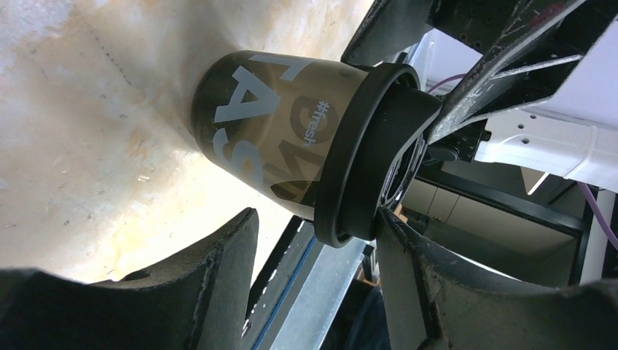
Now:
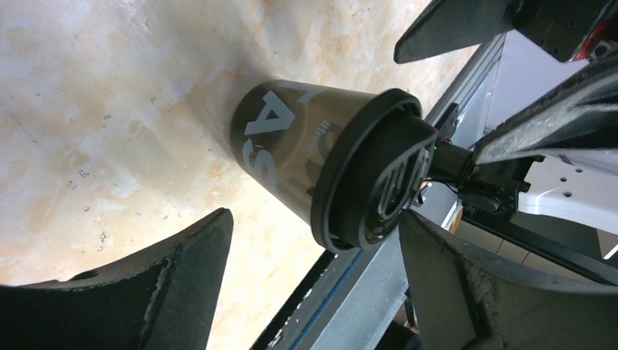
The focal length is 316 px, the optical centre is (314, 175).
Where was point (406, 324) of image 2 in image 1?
[364, 280]
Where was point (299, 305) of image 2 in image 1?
[264, 290]
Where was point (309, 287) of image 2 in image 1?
[274, 268]
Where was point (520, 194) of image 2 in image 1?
[481, 143]
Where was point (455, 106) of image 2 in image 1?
[405, 54]
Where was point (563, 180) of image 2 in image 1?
[521, 127]
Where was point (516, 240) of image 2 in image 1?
[449, 187]
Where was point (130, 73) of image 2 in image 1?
out of view
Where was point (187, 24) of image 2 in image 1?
out of view
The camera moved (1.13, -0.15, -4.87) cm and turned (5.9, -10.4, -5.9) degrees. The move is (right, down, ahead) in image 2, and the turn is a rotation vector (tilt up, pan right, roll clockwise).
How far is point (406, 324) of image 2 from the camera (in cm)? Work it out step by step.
Match in image 1: (364, 280)
Lens distortion: small
Corrected for the turn = (364, 280) rotated by (-5.9, 10.4, 5.9) degrees = (415, 332)
Shift in x = 415 - 406 = 9 px, too small to triangulate
Depth by eye ≈ 108.4 cm
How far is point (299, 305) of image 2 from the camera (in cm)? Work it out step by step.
Match in image 1: (264, 290)
Lens distortion: small
Corrected for the turn = (264, 290) rotated by (-5.9, 10.4, 5.9) degrees = (307, 323)
Shift in y = 323 - 305 = 18 px
Pixels from centre = 323 - 175 = 148 px
Depth = (focal length · move down - pixels from centre · move ahead) / shift = (316 · (-0.15) - 148 · (-4.87)) / 18 = (-47.4 - (-720.76)) / 18 = 673.36 / 18 = 37.4 cm
